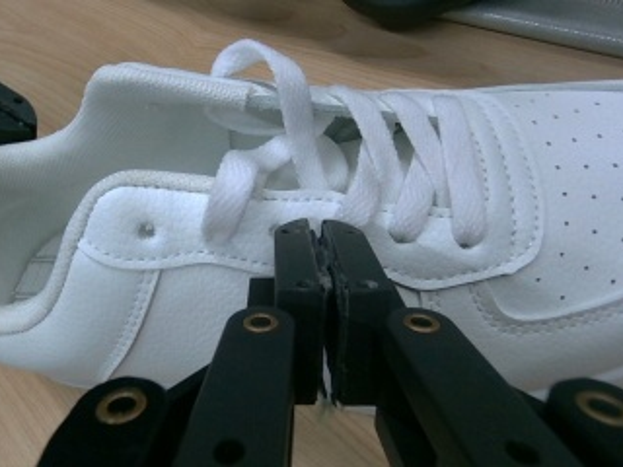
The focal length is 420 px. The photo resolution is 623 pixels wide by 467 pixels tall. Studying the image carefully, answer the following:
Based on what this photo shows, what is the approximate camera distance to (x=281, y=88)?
120 mm

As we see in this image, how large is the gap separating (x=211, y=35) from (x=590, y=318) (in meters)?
0.265

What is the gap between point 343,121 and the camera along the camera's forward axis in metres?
0.137

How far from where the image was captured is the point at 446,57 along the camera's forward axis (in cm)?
22.2

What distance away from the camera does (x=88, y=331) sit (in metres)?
0.112

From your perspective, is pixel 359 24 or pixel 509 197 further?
pixel 359 24

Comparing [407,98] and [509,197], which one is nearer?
[509,197]

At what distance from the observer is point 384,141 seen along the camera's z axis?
0.418ft

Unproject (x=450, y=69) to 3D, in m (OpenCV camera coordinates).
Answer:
(0.070, -0.083, 0.218)

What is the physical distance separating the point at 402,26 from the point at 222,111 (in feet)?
0.515

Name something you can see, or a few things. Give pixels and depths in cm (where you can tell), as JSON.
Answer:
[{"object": "laces", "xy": [374, 139]}, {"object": "sneaker", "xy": [503, 193], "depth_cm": 12.1}]

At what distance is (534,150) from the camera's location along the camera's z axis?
131 mm

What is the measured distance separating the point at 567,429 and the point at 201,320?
83 millimetres

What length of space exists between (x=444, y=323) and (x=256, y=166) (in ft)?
0.223

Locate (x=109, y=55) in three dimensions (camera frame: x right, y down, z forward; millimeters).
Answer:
(-147, -130, 298)

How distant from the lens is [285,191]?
0.119 m

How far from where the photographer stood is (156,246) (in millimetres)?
110

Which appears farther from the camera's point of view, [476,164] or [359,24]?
[359,24]
